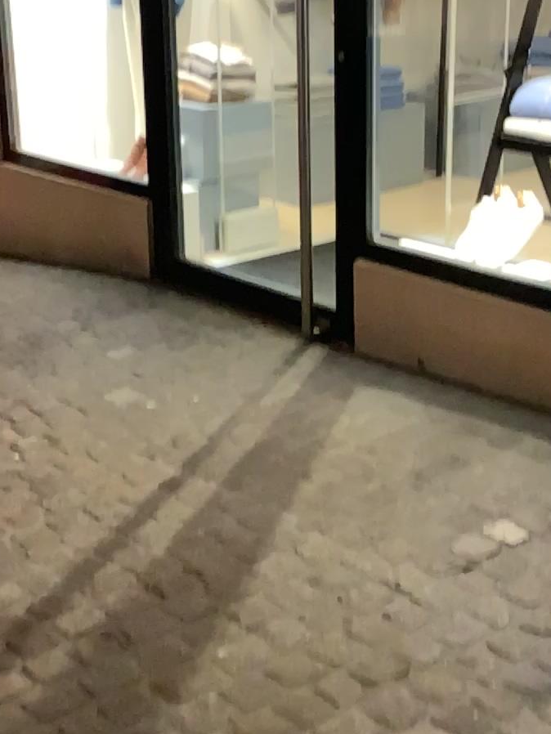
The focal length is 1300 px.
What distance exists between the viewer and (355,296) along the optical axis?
4.19 metres

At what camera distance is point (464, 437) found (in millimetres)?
3589

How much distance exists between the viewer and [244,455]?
3.57 meters

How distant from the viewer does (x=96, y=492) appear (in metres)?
3.40

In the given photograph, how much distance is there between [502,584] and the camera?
110 inches

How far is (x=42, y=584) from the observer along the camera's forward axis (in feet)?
9.58

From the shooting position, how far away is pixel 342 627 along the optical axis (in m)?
2.66

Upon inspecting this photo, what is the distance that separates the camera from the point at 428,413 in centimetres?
377
